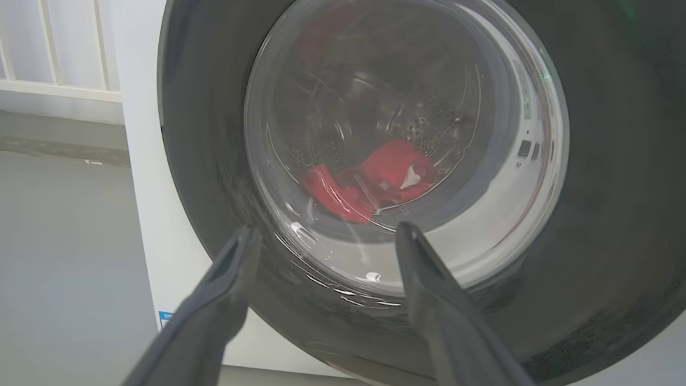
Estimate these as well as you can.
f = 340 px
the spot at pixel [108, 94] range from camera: 107.7 cm
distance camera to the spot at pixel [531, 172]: 42.6 cm
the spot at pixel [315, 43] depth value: 38.7 cm
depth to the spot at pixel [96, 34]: 97.0 cm
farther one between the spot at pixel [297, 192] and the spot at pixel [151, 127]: the spot at pixel [297, 192]
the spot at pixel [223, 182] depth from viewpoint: 40.1 cm
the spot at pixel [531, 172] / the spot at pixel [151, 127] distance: 45.5 cm
